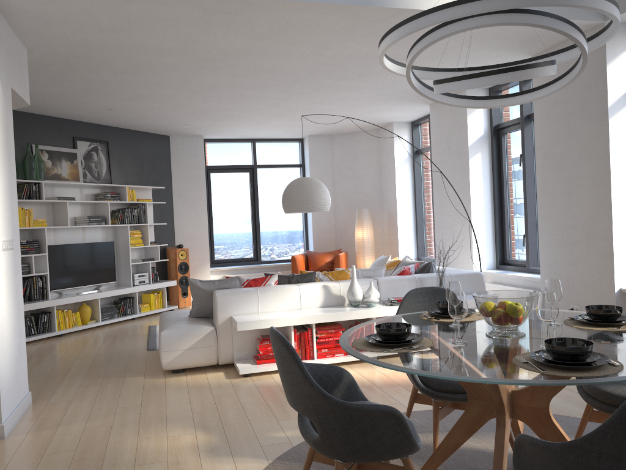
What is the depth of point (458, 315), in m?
2.280
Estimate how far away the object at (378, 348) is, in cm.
238.3
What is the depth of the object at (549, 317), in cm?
218.3
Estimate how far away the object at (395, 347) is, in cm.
237.7
